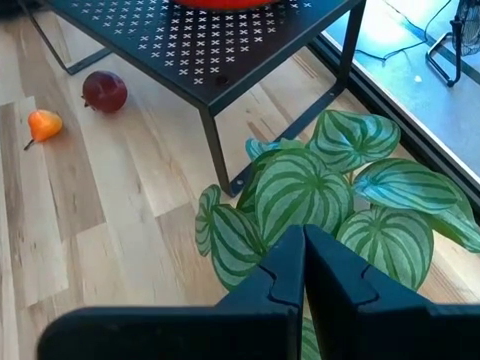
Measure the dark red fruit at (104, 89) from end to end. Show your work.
Actual size: about 4.8 cm
Opposite edges: (104, 71), (104, 112)
Size in pixels = 112 - 71 = 41 px
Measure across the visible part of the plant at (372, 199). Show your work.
Actual size: about 18.6 cm
Opposite edges: (200, 199), (466, 199)
Size in pixels = 466 - 200 = 266 px
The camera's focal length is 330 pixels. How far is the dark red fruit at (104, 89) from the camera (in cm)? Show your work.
Distance from the camera = focal length * actual size / size in pixels = 330 * 4.8 / 41 = 38.6 cm
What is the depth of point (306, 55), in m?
0.46
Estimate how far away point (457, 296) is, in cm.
28.0
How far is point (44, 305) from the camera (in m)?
0.28
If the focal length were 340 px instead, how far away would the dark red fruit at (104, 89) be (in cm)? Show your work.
Distance from the camera = focal length * actual size / size in pixels = 340 * 4.8 / 41 = 39.8 cm
